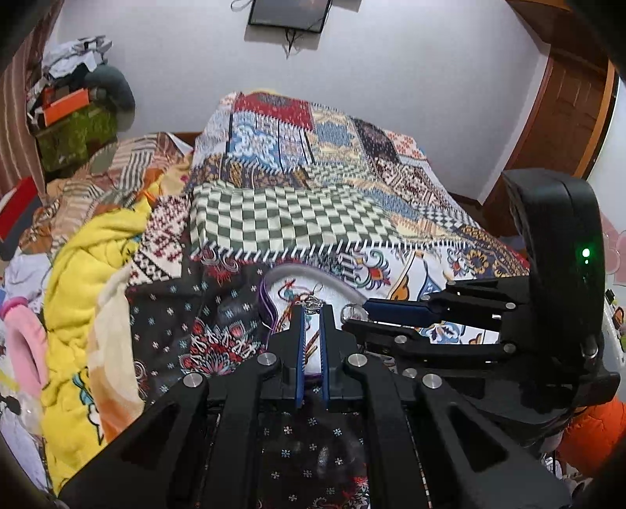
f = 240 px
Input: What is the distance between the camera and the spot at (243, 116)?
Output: About 20.6 in from the camera.
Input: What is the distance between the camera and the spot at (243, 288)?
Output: About 8.5 in from the camera.
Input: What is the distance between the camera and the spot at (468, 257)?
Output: About 12.5 in from the camera.
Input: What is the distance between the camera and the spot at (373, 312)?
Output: About 6.6 in from the camera.
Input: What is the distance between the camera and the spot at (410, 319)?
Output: About 5.9 in from the camera.
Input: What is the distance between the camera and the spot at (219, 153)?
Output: About 18.1 in from the camera.
